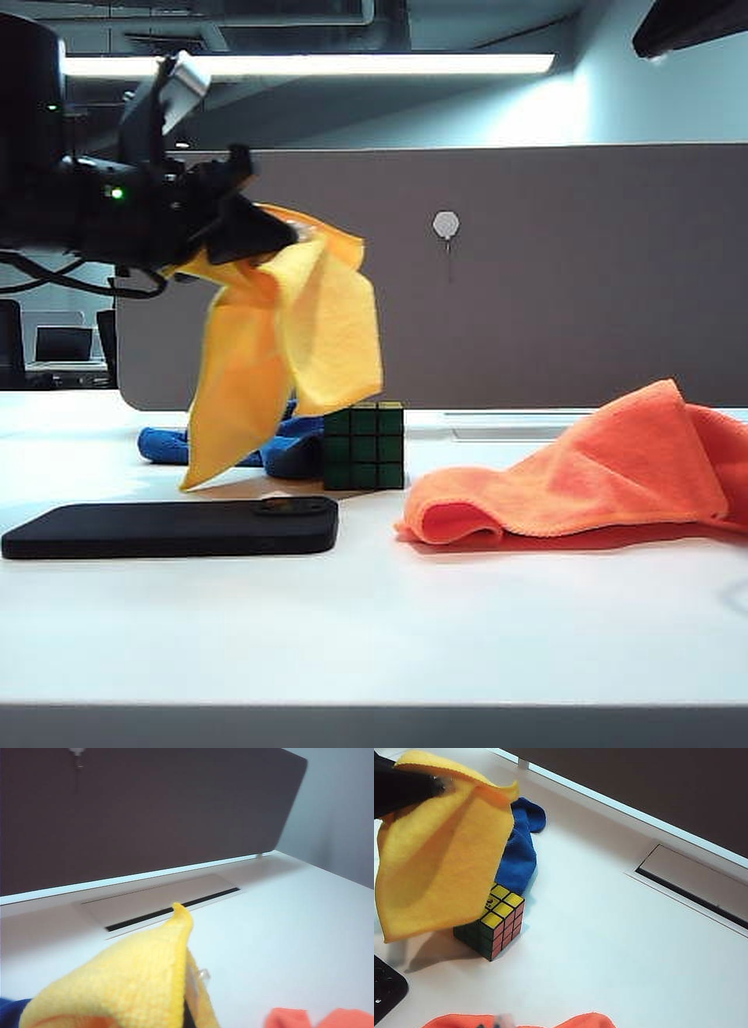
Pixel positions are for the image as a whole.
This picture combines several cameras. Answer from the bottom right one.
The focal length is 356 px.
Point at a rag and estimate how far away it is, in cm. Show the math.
Location: (437, 867)
Opposite edges: (377, 839), (496, 869)
Span in the image = sqrt((496 - 377)^2 + (869 - 839)^2) = 123 px
Real span ≈ 10.7 cm
Distance = focal length * real span / span in the image = 356 * 10.7 / 123 = 31.0 cm
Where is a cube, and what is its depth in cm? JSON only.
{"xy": [492, 921], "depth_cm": 36.6}
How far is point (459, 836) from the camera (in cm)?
31.8
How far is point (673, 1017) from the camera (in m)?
0.38
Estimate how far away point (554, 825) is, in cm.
60.1
